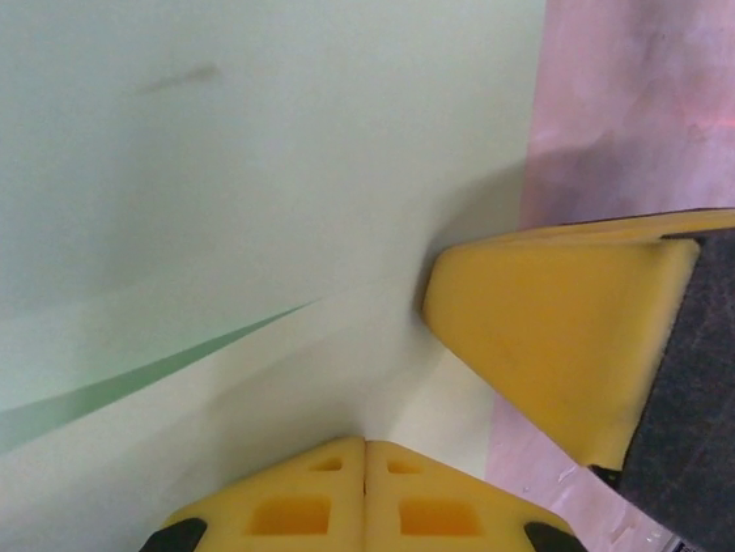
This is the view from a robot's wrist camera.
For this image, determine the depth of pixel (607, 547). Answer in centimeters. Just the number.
22.3
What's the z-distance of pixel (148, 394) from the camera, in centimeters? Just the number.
6.4
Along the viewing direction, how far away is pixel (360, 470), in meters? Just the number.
0.078
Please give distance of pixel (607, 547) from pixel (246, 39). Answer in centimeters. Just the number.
24.9
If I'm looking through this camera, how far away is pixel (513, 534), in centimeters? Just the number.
6.1
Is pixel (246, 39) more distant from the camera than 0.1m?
no
